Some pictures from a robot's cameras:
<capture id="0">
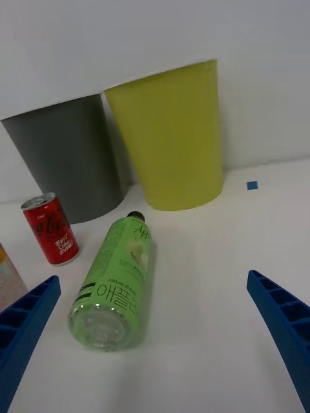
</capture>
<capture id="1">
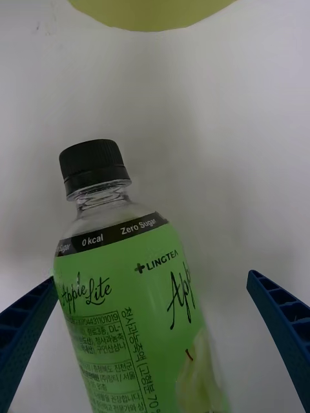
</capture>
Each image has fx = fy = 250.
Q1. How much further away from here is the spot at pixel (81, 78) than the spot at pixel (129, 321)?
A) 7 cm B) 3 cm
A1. A

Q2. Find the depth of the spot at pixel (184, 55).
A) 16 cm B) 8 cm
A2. A

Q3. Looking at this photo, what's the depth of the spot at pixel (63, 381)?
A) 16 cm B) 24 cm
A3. A

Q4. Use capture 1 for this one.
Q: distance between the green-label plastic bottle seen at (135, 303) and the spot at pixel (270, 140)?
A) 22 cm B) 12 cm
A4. B

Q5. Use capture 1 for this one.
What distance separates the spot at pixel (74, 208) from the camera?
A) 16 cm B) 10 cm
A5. A

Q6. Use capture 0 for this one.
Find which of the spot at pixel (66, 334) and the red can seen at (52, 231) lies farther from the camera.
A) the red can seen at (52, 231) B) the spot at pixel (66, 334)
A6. A

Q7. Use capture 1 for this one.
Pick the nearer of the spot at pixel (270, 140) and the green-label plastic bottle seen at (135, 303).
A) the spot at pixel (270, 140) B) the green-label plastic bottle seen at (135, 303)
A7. B

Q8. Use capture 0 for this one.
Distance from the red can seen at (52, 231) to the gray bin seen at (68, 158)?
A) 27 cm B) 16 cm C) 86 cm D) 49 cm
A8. B

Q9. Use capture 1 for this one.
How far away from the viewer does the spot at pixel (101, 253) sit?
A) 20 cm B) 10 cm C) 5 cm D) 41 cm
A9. B

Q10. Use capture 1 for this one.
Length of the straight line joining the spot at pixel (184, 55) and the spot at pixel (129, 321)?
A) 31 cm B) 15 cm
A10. B

